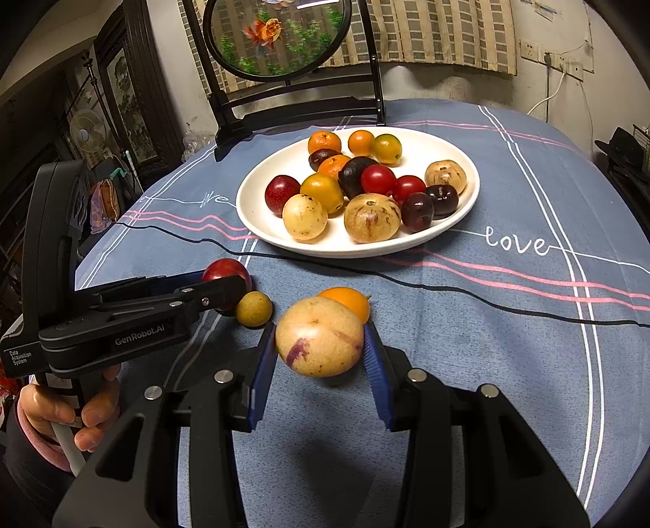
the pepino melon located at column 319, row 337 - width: 4 centimeters
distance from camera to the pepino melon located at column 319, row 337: 10 centimeters
